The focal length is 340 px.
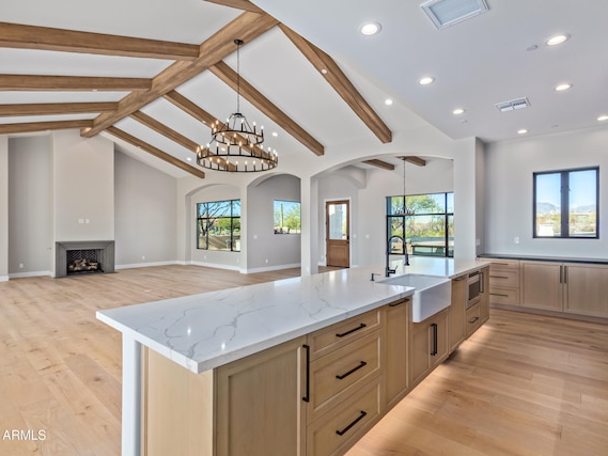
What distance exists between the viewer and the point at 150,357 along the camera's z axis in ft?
4.78

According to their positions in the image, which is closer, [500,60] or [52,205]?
[500,60]

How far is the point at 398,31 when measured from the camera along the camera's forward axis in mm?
2579

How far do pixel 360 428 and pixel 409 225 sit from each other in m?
7.85

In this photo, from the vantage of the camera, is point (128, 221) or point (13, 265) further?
point (128, 221)

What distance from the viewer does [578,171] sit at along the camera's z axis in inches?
203

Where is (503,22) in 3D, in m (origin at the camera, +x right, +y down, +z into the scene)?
(1.45, -1.48, 2.41)

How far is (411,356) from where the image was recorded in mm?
2357

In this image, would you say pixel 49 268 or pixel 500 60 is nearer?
pixel 500 60

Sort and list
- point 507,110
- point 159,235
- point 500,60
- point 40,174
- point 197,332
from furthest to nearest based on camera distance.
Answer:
point 159,235, point 40,174, point 507,110, point 500,60, point 197,332

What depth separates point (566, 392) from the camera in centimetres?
273

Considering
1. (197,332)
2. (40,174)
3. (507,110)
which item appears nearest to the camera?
(197,332)

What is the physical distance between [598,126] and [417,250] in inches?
189

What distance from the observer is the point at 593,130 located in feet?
16.3

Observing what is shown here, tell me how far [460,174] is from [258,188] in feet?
19.6

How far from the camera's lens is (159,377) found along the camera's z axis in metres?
1.41

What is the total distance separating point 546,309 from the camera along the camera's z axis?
193 inches

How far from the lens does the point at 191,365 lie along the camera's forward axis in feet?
3.58

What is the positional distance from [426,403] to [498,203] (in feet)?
14.7

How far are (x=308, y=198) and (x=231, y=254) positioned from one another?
391cm

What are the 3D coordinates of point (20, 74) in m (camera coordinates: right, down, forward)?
(-4.17, -2.27, 5.07)

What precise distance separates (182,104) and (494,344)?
22.2ft

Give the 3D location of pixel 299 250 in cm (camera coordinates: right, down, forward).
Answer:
(-13, 76, 1142)
